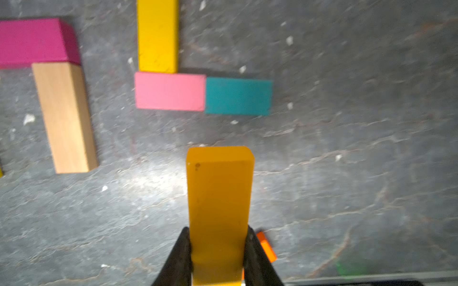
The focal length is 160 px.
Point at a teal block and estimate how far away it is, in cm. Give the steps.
Pixel: (234, 96)
Opposite edges: (206, 95), (271, 98)
Size in the image = √((271 − 206)² + (98 − 95)²) = 65 px
Actual size ≈ 6.1 cm
Depth = focal length × actual size ÷ size in the image = 160 × 6.1 ÷ 65 = 15.0 cm
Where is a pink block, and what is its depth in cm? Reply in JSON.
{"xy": [42, 40], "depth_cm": 12.9}
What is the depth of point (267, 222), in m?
0.191
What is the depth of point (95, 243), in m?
0.182
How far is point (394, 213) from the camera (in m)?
0.200
